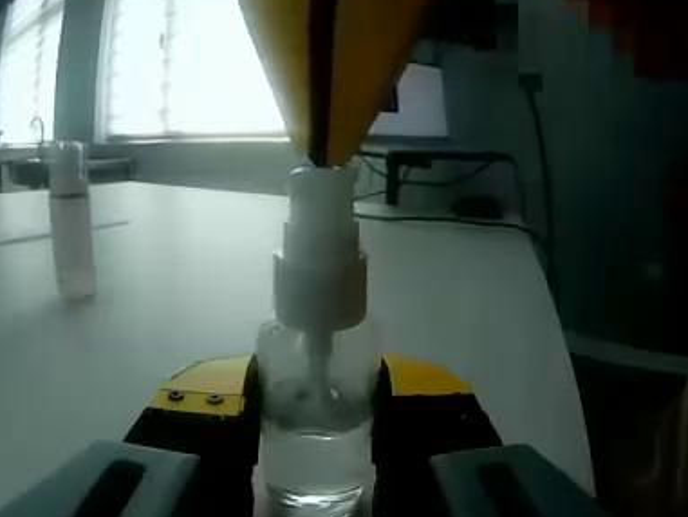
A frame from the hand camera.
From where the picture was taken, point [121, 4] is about 154 cm away.
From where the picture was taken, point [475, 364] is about 20 cm away.
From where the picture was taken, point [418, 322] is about 25 cm away.
